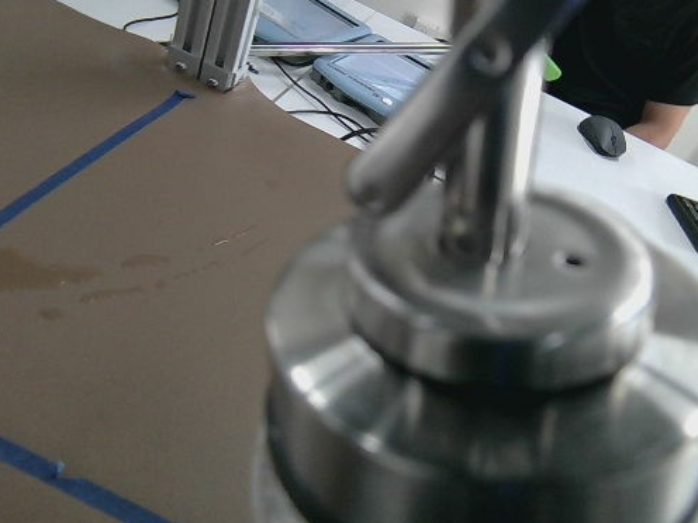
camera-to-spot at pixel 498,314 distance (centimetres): 10.6
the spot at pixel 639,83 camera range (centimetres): 128.9
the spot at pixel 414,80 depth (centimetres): 95.9
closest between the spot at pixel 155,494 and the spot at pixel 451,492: spot at pixel 451,492
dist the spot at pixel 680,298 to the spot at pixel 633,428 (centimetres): 3.3
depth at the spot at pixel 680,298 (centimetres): 12.1
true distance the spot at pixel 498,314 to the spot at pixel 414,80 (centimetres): 90.1
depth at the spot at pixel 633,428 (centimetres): 10.2
